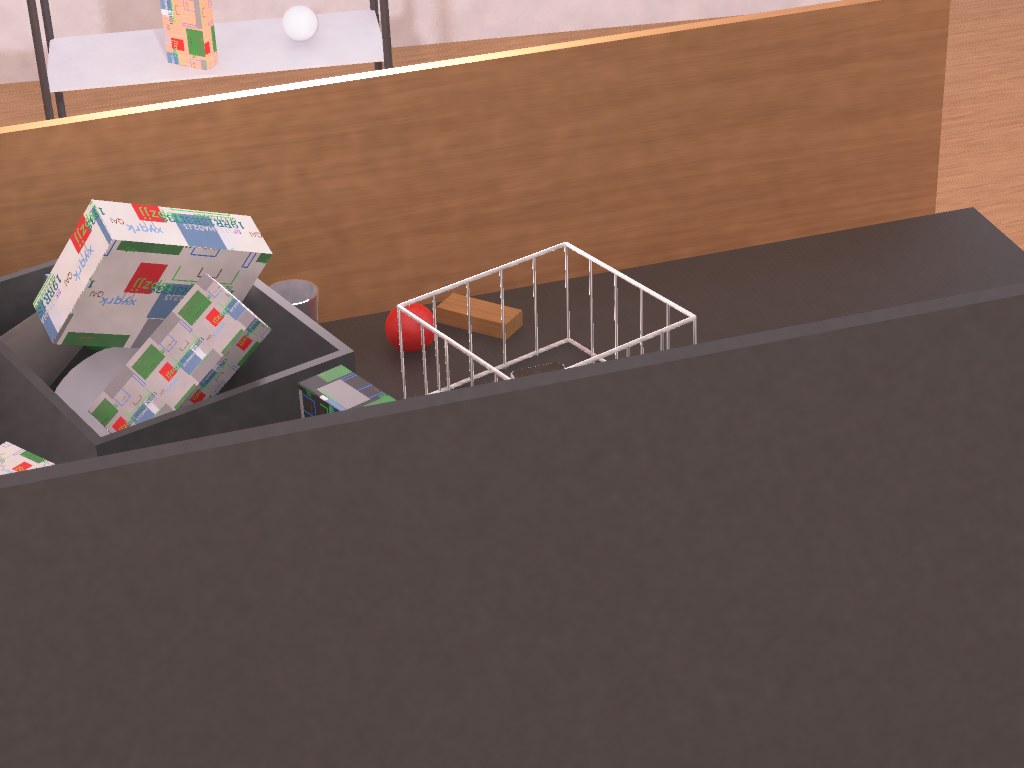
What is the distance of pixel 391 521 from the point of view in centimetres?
182.9

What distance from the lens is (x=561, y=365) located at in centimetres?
263.0

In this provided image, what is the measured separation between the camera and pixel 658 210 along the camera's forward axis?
2.986 metres

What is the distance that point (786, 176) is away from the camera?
3021 millimetres

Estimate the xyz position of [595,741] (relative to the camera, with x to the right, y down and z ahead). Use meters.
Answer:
(0.079, 0.340, 2.022)

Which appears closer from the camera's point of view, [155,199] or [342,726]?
[342,726]

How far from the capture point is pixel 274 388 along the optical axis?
221.2 cm

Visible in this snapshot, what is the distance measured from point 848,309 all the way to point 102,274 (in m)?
0.999

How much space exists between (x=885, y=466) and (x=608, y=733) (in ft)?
1.196

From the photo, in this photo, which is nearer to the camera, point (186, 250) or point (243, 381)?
point (186, 250)

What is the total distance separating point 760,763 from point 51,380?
0.910 m

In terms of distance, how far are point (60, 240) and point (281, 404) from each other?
0.652 metres

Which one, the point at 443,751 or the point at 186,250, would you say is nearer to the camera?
the point at 443,751

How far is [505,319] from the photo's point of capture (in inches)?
106.56

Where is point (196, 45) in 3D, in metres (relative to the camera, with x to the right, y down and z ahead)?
(-0.609, -0.654, 4.112)

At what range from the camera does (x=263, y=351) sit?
2.429 m

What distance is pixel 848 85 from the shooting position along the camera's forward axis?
2978 mm
